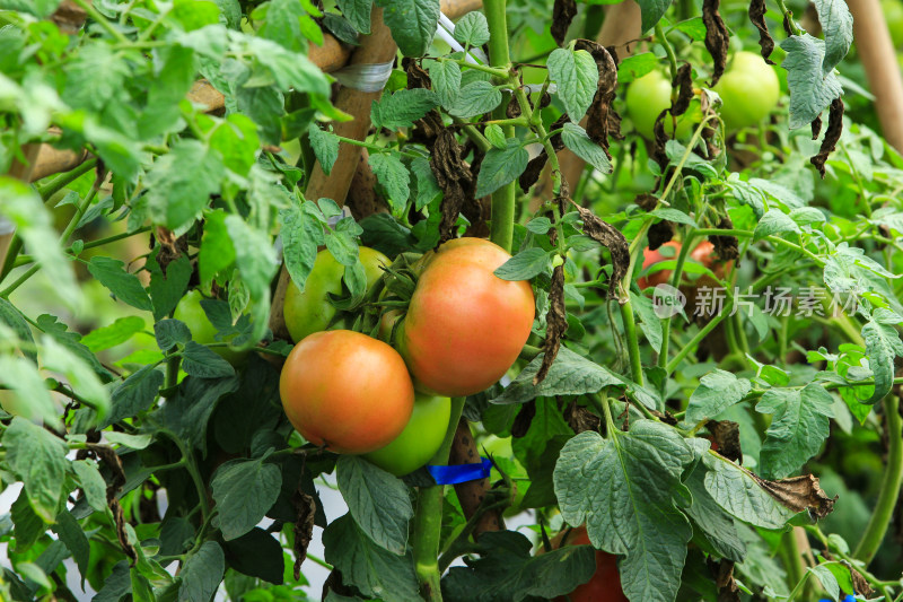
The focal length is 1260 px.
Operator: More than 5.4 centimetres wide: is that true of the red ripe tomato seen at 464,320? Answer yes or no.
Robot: Yes
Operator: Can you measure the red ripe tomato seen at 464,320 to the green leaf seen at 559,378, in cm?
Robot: Roughly 8.0 centimetres in a straight line.
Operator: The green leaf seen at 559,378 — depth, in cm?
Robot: It's 67.5 centimetres away.
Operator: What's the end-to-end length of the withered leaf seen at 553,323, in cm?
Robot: I make the withered leaf seen at 553,323 about 6.1 centimetres.
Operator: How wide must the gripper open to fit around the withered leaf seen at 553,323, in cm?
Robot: Around 1.1 centimetres, I'd say.
